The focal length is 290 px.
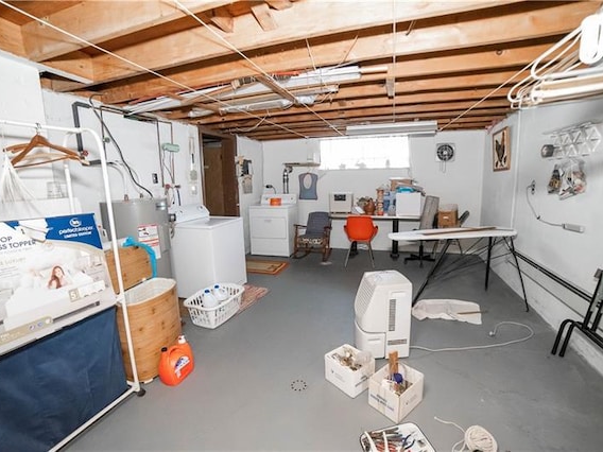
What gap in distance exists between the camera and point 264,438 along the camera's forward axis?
162 cm

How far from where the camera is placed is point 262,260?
204 inches

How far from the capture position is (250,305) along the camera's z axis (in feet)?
11.0

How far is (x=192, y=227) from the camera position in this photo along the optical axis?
134 inches

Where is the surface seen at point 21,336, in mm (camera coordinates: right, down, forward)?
(-1295, 514, 1367)

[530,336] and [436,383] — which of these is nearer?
[436,383]

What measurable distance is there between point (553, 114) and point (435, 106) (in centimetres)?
114

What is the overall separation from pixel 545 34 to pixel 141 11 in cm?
225

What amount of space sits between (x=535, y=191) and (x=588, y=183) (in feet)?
2.99

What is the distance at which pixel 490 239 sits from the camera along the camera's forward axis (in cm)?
359

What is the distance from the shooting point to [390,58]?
2.24 meters

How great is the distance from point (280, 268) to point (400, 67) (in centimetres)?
324

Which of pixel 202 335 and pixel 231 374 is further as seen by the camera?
pixel 202 335

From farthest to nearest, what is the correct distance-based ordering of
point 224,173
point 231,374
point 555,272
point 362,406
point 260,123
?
1. point 224,173
2. point 260,123
3. point 555,272
4. point 231,374
5. point 362,406

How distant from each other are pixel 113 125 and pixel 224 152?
222 centimetres

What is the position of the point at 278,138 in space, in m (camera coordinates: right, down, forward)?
(-0.46, -1.76, 5.84)

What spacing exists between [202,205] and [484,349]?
12.1 ft

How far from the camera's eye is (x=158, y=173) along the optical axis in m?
3.59

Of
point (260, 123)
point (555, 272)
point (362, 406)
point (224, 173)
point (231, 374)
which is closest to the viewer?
point (362, 406)

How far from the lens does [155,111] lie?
331cm

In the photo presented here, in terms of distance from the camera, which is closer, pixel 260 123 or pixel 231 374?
pixel 231 374

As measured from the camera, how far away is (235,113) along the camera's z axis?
3.58m

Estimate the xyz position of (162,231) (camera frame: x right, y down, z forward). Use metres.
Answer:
(-1.41, 0.06, 2.98)
